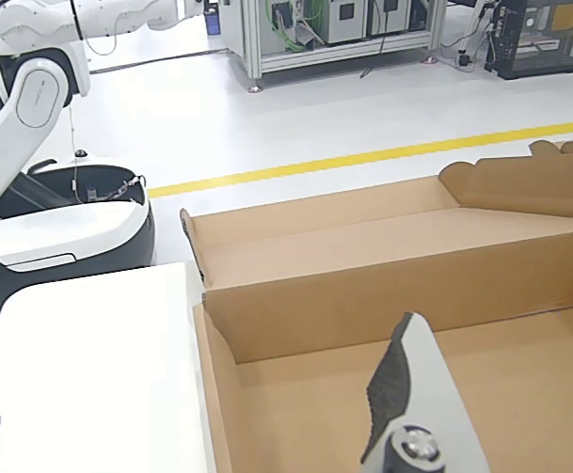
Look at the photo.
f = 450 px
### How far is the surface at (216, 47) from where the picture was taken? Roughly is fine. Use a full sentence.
In this image, the depth of the surface at (216, 47) is roughly 3.9m.

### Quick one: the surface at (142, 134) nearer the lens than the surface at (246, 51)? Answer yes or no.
Yes

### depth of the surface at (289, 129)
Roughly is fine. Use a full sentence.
In this image, the depth of the surface at (289, 129) is roughly 2.5m.

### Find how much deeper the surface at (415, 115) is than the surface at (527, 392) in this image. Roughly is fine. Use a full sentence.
How much farther the surface at (415, 115) is than the surface at (527, 392) from the camera: 2.2m.

